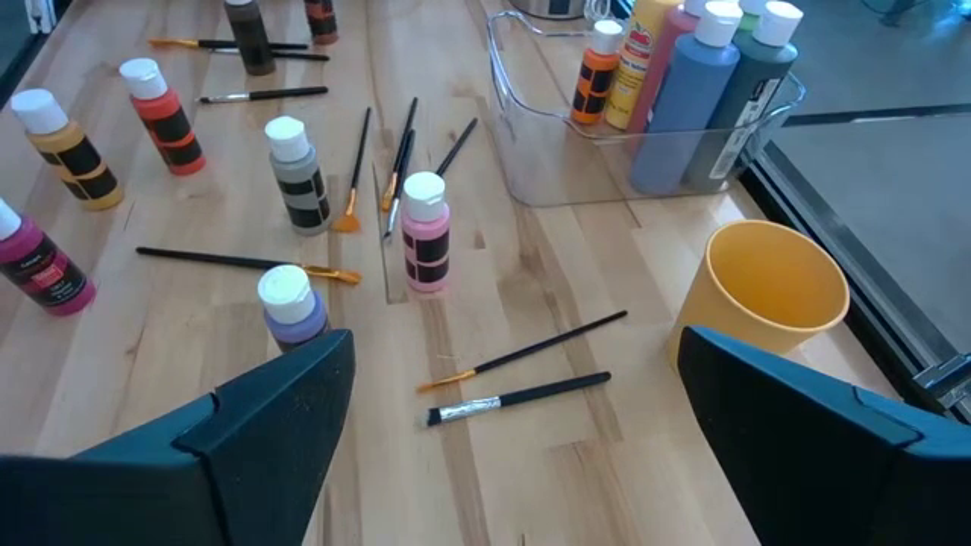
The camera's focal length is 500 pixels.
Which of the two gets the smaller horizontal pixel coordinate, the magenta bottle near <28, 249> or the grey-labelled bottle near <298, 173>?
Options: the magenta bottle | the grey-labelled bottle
the magenta bottle
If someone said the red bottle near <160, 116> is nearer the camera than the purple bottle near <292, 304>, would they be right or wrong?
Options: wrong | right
wrong
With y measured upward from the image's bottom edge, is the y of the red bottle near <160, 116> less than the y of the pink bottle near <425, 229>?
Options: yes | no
no
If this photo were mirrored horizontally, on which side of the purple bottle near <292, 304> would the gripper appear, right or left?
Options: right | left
left
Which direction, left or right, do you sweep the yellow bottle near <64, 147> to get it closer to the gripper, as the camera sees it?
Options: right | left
right
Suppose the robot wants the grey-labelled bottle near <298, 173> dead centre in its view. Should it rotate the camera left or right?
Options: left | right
left
